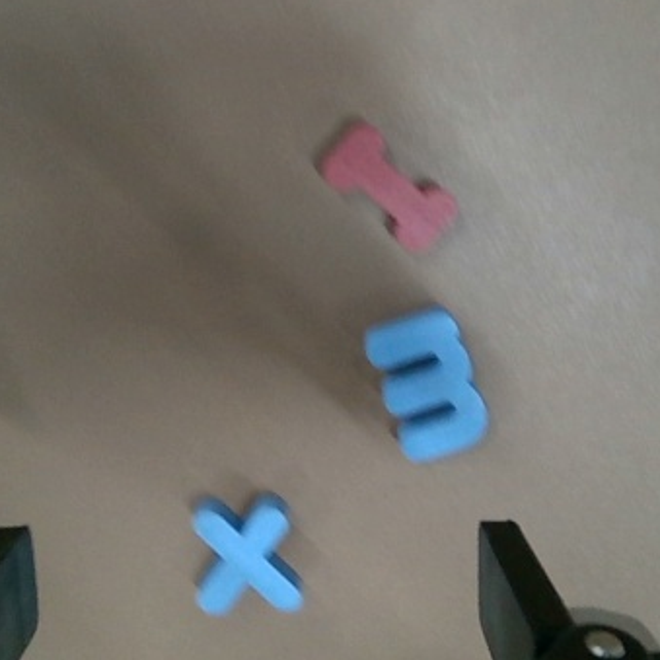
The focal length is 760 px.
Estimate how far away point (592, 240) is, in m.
0.190
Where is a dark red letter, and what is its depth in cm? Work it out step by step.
Position in the image: (388, 185)
Edges: (337, 143), (441, 233)
Apparent size = √((441 - 337)² + (233 - 143)²) = 138 px
True size ≈ 3.4 cm
Depth = focal length × true size / apparent size = 760 × 3.4 / 138 = 18.7 cm
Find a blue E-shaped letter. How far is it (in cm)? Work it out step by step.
Position in the image: (429, 384)
Edges: (404, 318), (453, 453)
Apparent size = √((453 - 404)² + (453 - 318)²) = 144 px
True size ≈ 3.8 cm
Depth = focal length × true size / apparent size = 760 × 3.8 / 144 = 20.1 cm
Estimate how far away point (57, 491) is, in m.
0.210
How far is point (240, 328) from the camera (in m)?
0.198
